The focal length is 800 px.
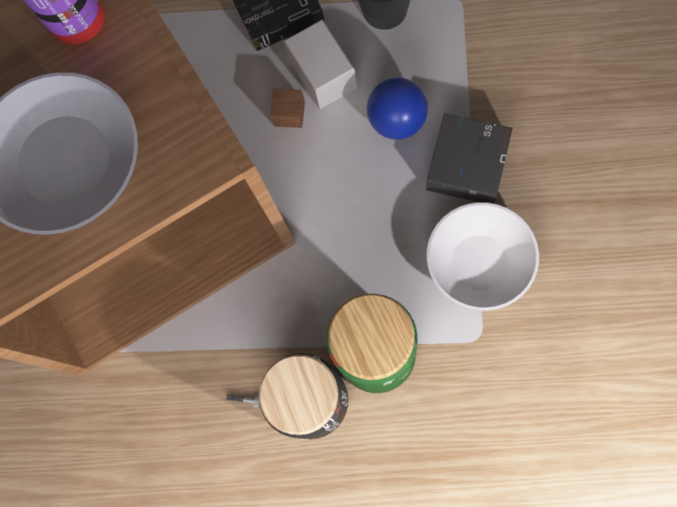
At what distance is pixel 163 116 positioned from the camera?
676 mm

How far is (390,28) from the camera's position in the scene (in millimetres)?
961

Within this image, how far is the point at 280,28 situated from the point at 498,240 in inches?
14.10

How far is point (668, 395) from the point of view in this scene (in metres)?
0.84

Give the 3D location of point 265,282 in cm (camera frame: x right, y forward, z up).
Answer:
(-8.3, 90.1, -3.3)

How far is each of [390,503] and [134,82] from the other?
1.612 ft

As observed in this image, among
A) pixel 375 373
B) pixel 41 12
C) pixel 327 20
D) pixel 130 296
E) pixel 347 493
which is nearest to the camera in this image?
pixel 41 12

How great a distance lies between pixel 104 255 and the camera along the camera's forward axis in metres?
0.65

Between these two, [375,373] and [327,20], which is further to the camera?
[327,20]

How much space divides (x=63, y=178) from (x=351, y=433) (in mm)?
400

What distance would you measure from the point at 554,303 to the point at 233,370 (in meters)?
0.36

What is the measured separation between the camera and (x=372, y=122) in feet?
2.92

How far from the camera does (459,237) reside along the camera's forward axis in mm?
887

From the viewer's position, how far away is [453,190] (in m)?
0.89

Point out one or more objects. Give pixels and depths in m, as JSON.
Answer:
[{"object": "jar", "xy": [373, 342], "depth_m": 0.722}, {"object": "block", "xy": [288, 108], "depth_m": 0.913}, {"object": "box", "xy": [469, 159], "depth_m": 0.878}]

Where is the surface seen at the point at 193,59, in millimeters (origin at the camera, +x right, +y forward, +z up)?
(-177, 974, 237)

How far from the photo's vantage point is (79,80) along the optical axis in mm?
666

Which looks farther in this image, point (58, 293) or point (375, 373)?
point (58, 293)
